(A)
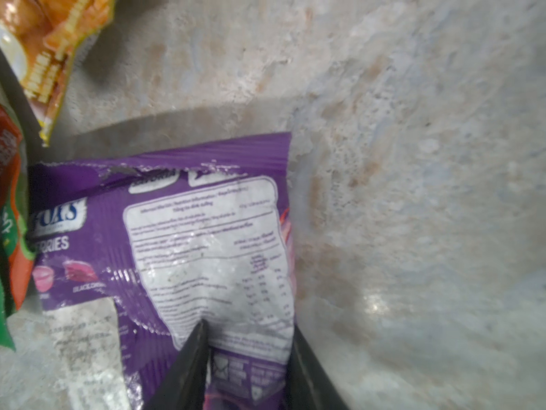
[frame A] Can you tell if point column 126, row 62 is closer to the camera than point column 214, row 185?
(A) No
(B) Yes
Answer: (A)
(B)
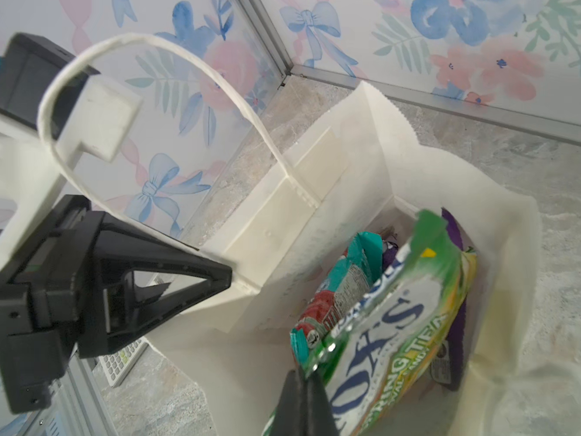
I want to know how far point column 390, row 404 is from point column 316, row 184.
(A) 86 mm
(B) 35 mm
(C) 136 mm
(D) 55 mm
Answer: (C)
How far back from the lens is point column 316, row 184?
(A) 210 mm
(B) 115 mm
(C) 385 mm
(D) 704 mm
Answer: (A)
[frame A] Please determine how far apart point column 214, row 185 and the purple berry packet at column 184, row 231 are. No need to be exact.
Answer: 19 mm.
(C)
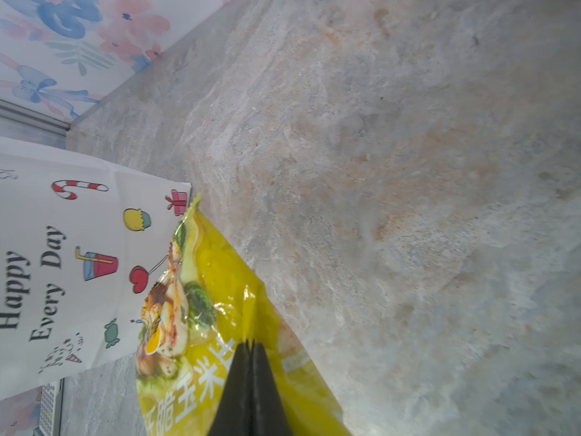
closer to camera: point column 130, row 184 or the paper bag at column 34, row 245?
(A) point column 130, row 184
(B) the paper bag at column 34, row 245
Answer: (B)
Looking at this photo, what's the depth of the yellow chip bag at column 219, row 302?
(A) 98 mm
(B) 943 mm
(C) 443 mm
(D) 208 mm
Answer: (A)
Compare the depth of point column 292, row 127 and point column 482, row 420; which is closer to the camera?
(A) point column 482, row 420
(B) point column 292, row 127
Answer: (A)
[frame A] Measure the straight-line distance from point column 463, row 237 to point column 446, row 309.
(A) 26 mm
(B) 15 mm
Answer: (A)
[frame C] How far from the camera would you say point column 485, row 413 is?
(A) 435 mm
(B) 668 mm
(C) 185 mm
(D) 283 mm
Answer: (C)
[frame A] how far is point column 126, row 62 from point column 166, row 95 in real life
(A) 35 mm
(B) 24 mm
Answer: (B)
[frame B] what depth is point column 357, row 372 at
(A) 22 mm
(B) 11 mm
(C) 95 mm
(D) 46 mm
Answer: (C)
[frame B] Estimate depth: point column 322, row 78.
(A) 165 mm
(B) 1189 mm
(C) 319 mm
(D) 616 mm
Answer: (D)
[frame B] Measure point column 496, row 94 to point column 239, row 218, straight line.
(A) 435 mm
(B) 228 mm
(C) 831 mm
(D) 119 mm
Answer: (A)
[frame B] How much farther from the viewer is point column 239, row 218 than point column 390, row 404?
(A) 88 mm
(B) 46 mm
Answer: (A)
